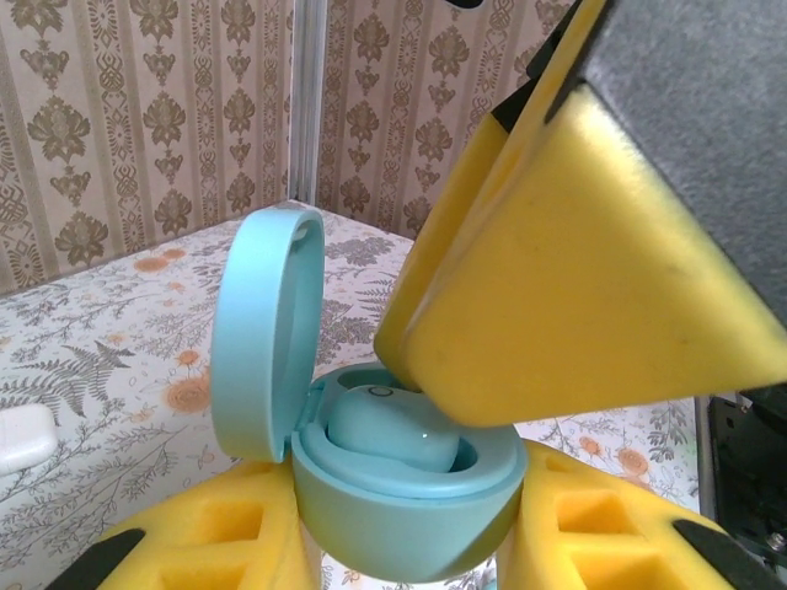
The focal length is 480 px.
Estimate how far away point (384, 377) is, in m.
0.105
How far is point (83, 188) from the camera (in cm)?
59.5
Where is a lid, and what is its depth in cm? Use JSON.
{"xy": [268, 306], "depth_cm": 5.9}
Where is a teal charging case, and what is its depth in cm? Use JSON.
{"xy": [397, 521], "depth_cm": 6.3}
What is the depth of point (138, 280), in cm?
58.8
